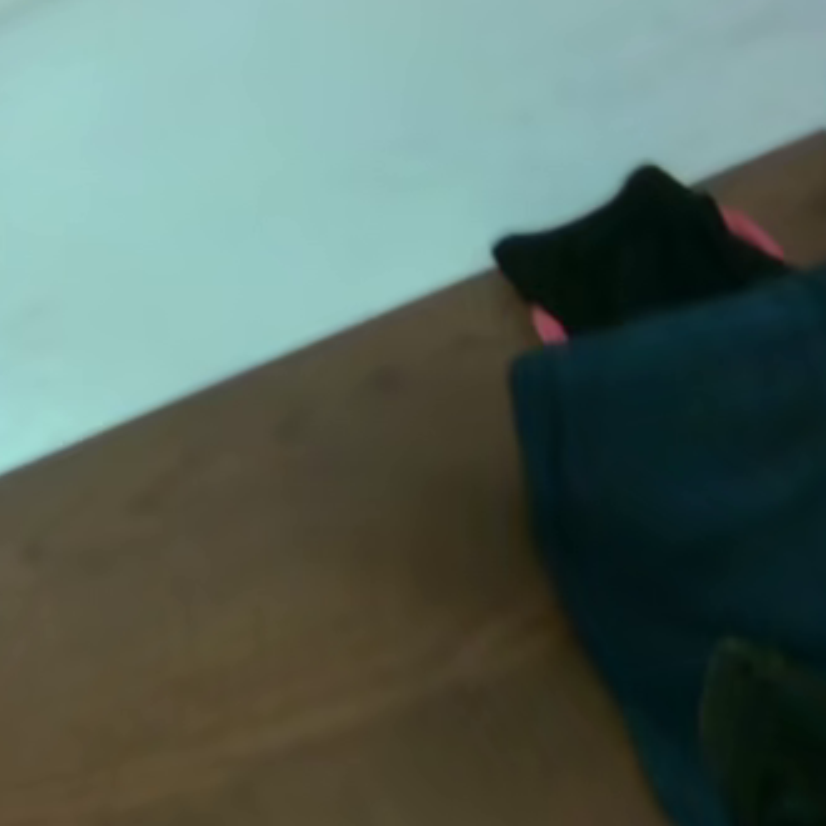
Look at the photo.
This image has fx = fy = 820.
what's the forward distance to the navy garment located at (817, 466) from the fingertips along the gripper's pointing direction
~31.3cm
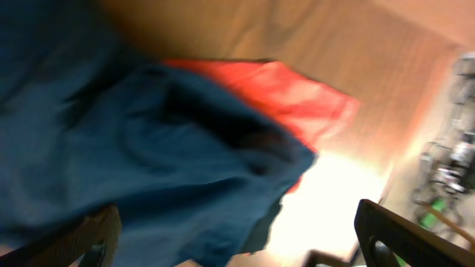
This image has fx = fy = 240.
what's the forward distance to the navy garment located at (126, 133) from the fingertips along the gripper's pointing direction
~12.8cm
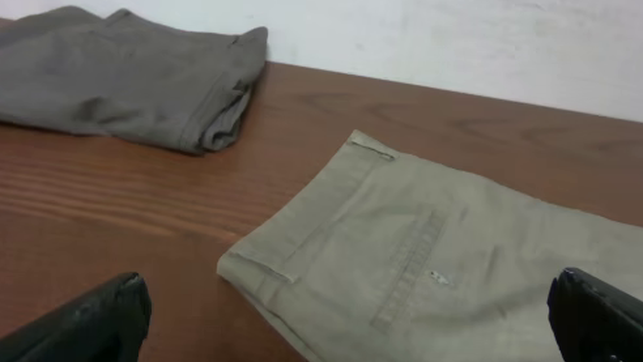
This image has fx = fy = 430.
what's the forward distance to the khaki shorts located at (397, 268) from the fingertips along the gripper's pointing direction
~17.4cm
